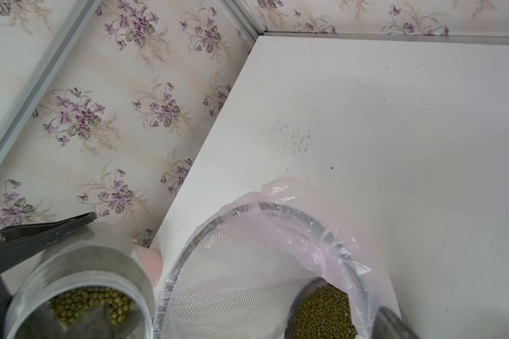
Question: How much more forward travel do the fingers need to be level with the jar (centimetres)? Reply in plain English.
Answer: Around 6.6 centimetres to go.

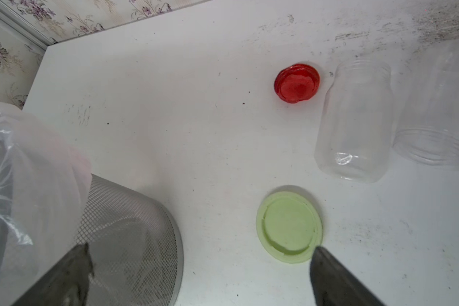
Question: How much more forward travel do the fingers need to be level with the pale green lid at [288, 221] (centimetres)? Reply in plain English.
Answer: Around 16.8 centimetres to go.

